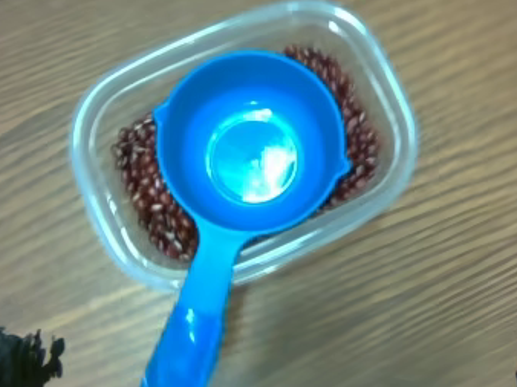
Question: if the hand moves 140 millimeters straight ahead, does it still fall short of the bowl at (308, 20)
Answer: yes

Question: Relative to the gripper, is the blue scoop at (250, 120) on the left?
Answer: yes

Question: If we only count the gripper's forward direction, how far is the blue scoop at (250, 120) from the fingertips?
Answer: 193 millimeters

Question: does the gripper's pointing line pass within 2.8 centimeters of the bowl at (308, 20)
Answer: no

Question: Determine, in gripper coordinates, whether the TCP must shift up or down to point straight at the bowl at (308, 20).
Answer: up

